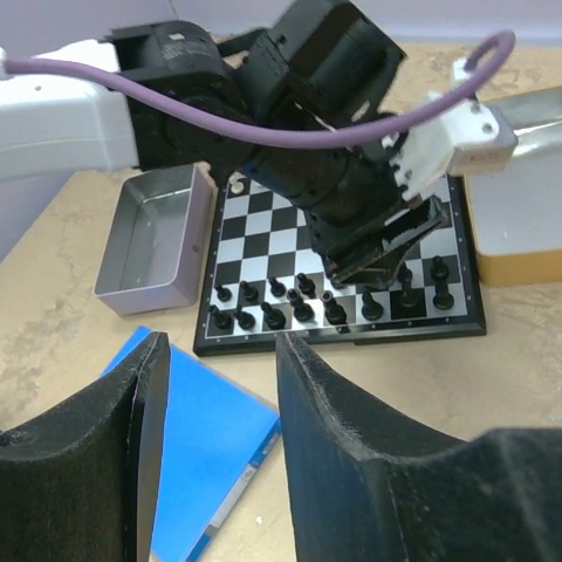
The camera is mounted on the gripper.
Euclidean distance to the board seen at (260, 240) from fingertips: 17.1 inches
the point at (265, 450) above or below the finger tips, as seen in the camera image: below
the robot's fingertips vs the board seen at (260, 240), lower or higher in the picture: lower
